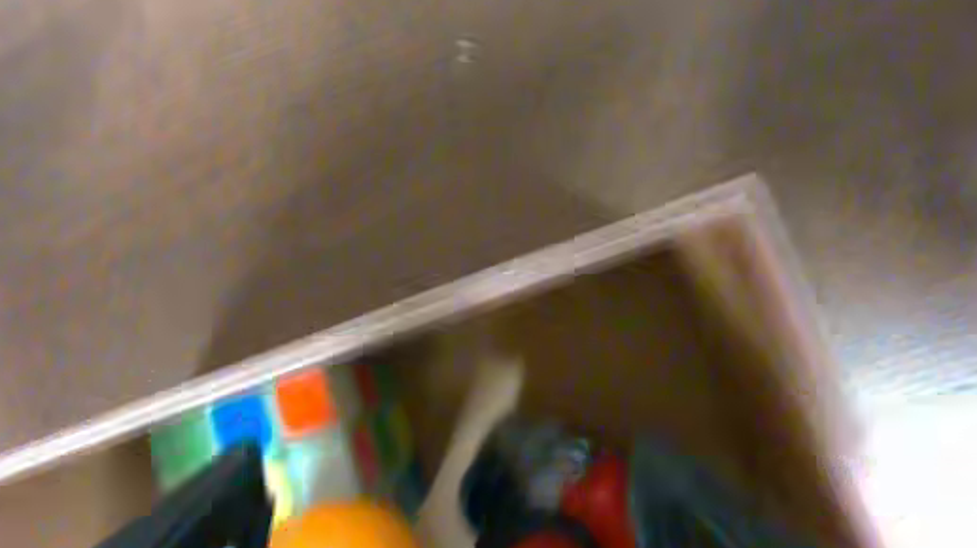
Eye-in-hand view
the cube near (273, 426) lateral offset (cm; use signs: + is right) = -5.0
